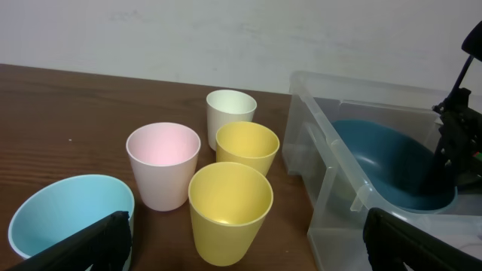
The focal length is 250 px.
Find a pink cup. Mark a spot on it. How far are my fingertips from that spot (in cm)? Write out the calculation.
Where the fingertips would meet: at (240, 222), depth ≈ 9.5 cm
Pink cup: at (163, 145), depth ≈ 29.5 cm
Ahead = object depth - fingertip depth = 29.5 - 9.5 = 20.0 cm
Right of the fingertips ≈ -9.5 cm
Down from the fingertips ≈ -2.2 cm
Total distance = √(ahead² + right² + down²) = √(20.0² + (-9.5)² + (-2.2)²) = 22.3 cm
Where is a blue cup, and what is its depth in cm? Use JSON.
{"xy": [80, 199], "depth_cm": 20.8}
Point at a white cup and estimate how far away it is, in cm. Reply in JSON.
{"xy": [231, 105], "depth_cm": 38.9}
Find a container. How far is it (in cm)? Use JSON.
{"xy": [332, 98], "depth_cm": 38.9}
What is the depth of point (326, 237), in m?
0.229
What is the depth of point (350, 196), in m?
0.191
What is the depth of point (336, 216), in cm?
21.5
